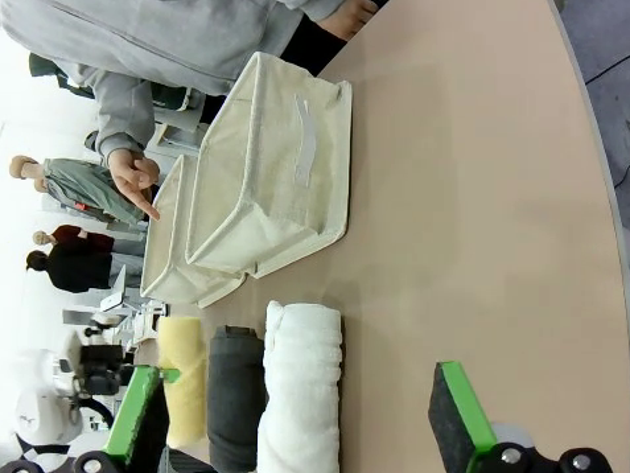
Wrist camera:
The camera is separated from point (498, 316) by 34.0 cm.
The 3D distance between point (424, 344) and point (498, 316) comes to 8.4 cm.
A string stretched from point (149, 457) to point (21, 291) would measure 512.9 cm.
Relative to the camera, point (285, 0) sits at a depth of 59.3 cm.
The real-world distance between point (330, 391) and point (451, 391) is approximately 38.2 cm.
